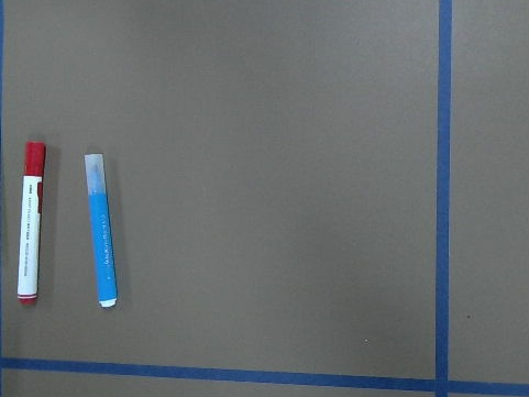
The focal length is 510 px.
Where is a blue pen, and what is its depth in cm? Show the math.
Position in the image: (107, 286)
Edge pixels: (92, 155), (108, 305)
Size in pixels = sqrt((108 - 92)^2 + (305 - 155)^2) = 151 px
Actual size ≈ 13.2 cm
Depth = focal length * actual size / size in pixels = 510 * 13.2 / 151 = 44.6 cm
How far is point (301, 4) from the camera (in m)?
0.43
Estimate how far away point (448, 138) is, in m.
0.42
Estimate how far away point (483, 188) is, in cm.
41.2
